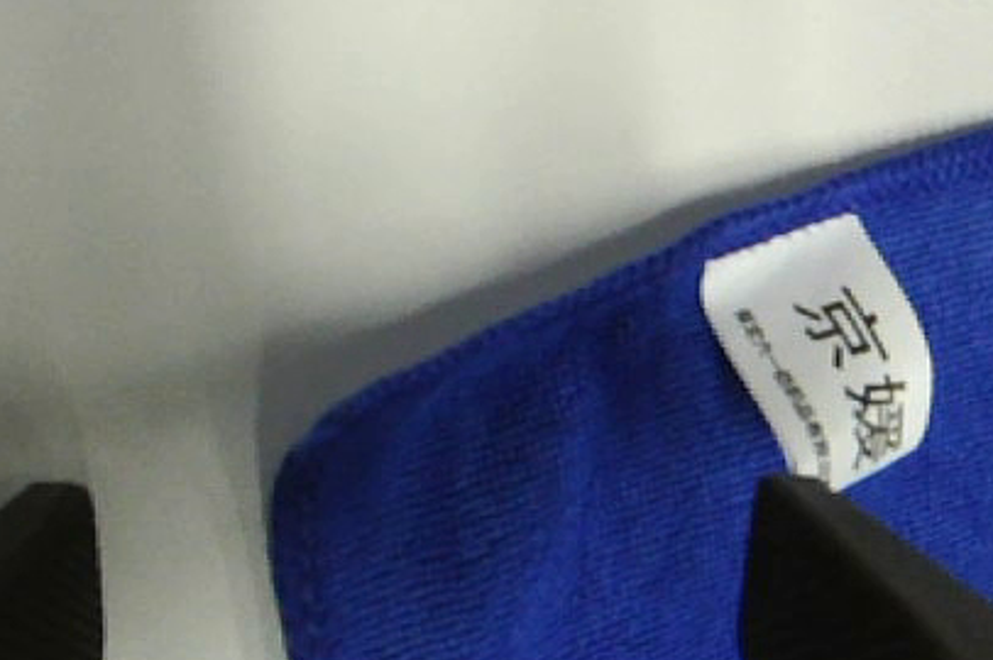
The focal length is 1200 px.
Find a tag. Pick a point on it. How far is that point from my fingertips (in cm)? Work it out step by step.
Where the fingertips would meet: at (415, 569), depth ≈ 12.1 cm
Tag: at (825, 345), depth ≈ 15.1 cm
Ahead = object depth - fingertip depth = 15.1 - 12.1 = 3.0 cm
Right of the fingertips ≈ 5.1 cm
Down from the fingertips ≈ -2.0 cm
Straight-line distance = √(ahead² + right² + down²) = √(3.0² + 5.1² + (-2.0)²) = 6.2 cm
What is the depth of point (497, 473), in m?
0.142
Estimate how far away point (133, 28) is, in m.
0.121
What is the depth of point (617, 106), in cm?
14.5
